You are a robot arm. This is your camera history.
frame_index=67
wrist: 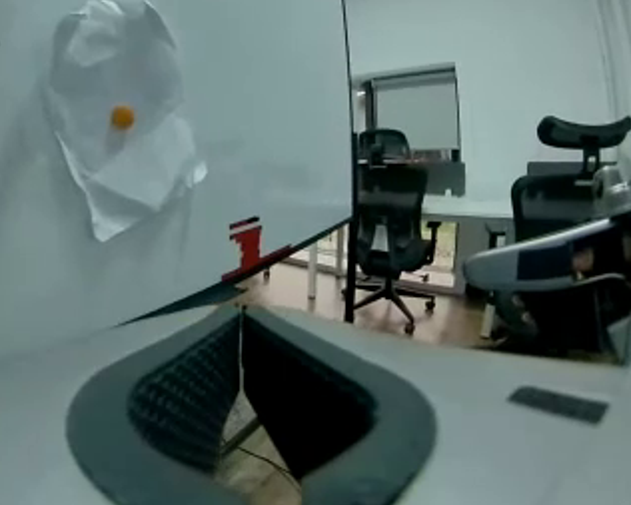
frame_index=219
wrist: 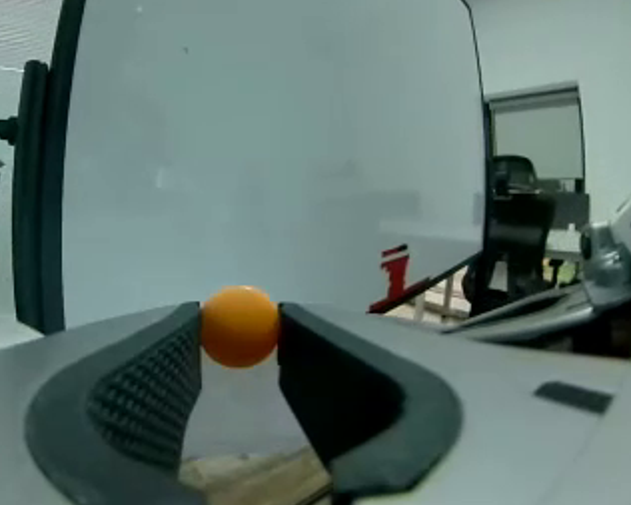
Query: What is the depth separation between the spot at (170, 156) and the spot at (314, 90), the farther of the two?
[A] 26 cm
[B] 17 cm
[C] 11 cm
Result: [C] 11 cm
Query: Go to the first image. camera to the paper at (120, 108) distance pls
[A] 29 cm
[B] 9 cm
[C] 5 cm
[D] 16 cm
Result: [A] 29 cm
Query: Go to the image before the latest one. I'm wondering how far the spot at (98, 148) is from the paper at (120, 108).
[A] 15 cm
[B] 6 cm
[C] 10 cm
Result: [B] 6 cm
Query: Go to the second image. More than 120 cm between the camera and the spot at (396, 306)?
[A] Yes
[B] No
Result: [B] No
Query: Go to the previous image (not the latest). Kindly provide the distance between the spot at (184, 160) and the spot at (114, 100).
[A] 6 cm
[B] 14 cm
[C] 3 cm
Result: [B] 14 cm
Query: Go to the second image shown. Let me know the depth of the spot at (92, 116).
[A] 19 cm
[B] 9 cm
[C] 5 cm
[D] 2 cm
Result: [A] 19 cm
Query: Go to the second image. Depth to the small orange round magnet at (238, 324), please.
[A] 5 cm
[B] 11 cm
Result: [B] 11 cm
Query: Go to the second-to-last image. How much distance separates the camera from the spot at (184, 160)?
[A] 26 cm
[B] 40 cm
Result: [B] 40 cm
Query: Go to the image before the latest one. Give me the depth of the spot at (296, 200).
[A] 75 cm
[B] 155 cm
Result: [A] 75 cm
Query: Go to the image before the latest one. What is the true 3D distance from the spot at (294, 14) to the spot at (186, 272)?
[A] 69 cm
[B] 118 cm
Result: [A] 69 cm
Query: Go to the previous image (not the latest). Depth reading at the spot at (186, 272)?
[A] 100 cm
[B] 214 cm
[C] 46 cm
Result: [C] 46 cm
